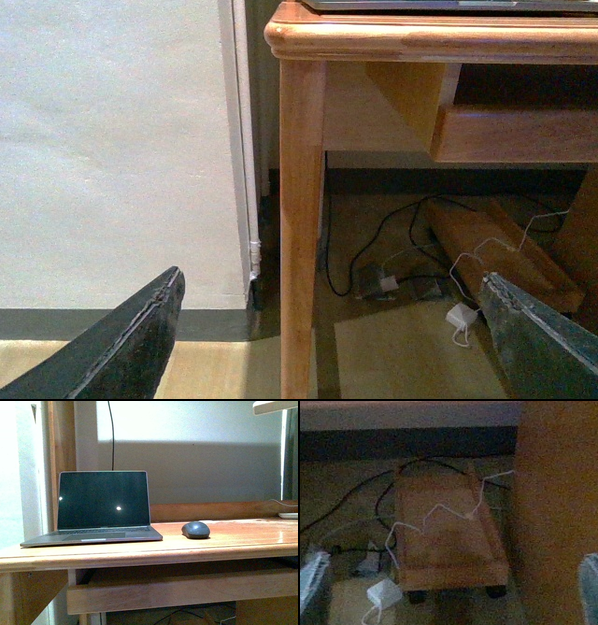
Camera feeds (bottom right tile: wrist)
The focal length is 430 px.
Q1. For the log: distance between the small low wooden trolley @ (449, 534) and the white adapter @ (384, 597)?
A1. 25.4 centimetres

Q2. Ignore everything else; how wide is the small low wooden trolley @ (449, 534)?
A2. 28.6 centimetres

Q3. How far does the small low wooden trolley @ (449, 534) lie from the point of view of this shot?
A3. 118.2 centimetres

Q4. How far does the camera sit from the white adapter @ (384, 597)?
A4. 105.1 centimetres

